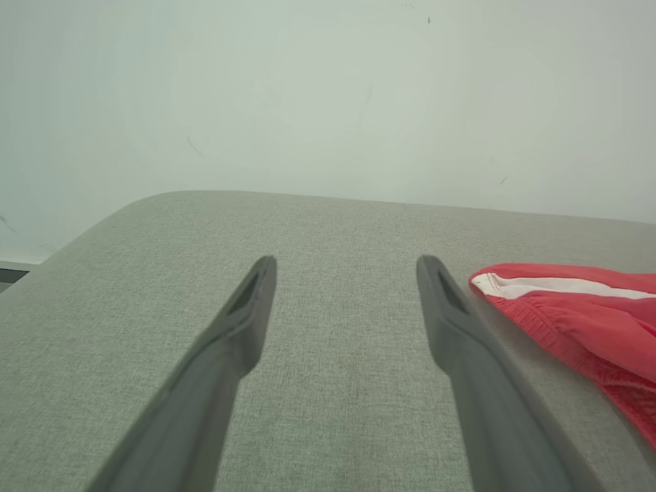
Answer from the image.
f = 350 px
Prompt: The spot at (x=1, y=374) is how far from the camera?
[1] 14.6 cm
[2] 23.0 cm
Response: 2

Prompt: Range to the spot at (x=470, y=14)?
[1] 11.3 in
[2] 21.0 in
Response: 2

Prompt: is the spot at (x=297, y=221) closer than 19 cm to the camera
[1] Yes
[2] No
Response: 2

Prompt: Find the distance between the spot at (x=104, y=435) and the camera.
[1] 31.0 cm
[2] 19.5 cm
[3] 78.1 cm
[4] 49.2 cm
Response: 2

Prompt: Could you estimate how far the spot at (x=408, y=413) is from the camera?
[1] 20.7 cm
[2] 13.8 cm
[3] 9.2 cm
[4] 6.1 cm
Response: 1

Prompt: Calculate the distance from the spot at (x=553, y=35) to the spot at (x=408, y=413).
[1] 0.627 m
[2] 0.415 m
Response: 1

